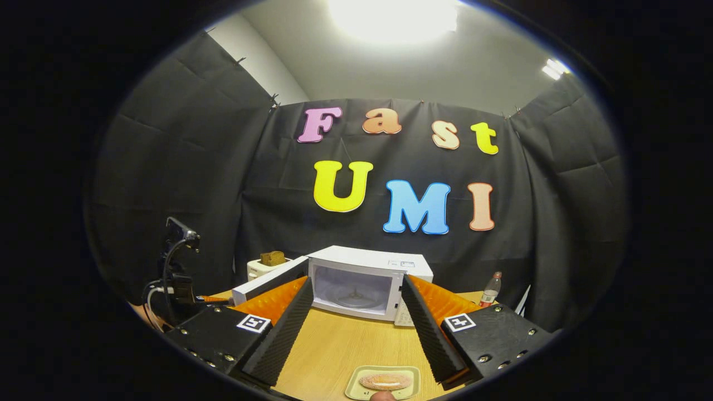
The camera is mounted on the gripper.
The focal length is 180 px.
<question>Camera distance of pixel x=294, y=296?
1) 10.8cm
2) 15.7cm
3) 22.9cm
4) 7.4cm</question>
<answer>1</answer>
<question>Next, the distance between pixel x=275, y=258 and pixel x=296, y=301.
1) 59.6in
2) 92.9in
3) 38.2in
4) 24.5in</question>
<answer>4</answer>
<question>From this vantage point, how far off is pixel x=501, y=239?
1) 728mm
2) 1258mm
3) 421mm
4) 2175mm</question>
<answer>1</answer>
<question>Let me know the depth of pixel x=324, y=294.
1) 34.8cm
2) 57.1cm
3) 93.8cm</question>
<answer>2</answer>
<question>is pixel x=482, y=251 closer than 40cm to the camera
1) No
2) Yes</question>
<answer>1</answer>
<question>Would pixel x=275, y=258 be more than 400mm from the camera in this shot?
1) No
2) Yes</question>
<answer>2</answer>
